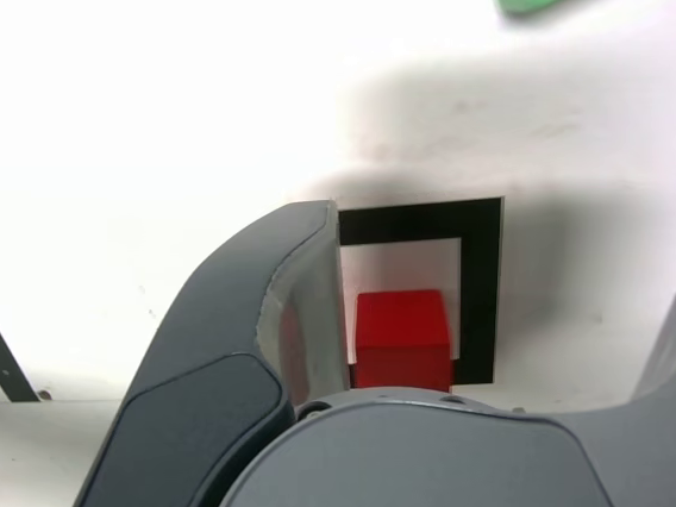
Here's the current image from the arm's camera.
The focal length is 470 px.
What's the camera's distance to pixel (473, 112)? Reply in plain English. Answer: The depth is 183 millimeters.
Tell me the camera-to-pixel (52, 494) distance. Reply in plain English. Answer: The camera is 323 millimeters from pixel (52, 494).
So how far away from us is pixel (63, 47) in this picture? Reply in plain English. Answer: 181 millimeters, roughly.
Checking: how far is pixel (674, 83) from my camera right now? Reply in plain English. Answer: Its depth is about 173 millimeters.
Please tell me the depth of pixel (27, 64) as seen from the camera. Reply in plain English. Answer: 185 millimeters or so.
